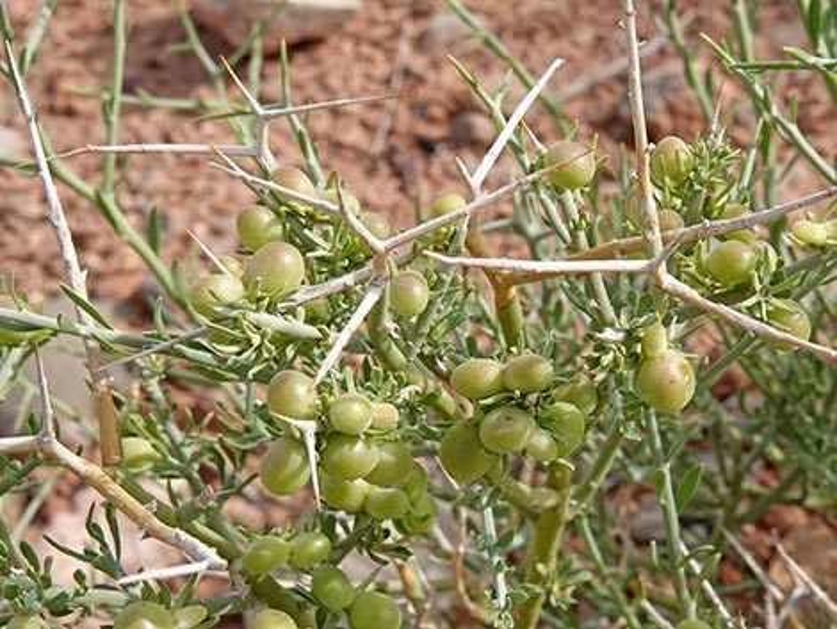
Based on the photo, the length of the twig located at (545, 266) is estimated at 28 mm.
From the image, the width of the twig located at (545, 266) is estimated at 2 mm.
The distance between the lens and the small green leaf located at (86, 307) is 273 mm.
